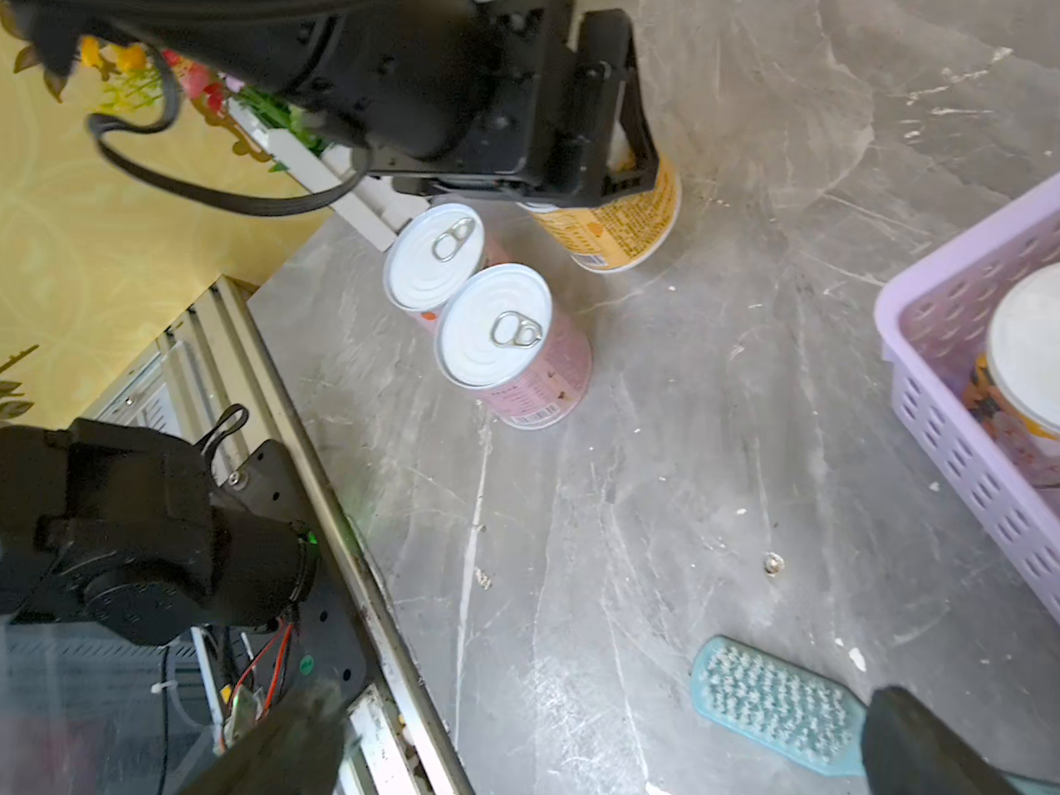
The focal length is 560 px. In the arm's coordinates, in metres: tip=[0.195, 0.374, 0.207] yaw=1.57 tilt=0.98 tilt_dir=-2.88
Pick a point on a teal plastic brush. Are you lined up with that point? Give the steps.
Teal plastic brush: pixel (770, 704)
Where the gripper would land, going straight down: (737, 707)
Offset right in the image: about 0.015 m
Offset up in the image: about 0.001 m
Image right, in the arm's axes = (cos(yaw), sin(yaw)) = (cos(1.57), sin(1.57)) = (0.001, 1.000)
Image up, in the arm's axes = (-sin(yaw), cos(yaw)) = (-1.000, 0.001)
Move = offset right * image right + offset up * image up = 0.015 * (0.001, 1.000) + 0.001 * (-1.000, 0.001) = (-0.001, 0.015) m
Target = tip + move = (0.195, 0.374) + (-0.001, 0.015) = (0.194, 0.389) m
Length of the move = sqrt((-0.001)^2 + 0.015^2) = 0.015 m
Lined up (within 0.02 m)? 0.015 < 0.02, so yes
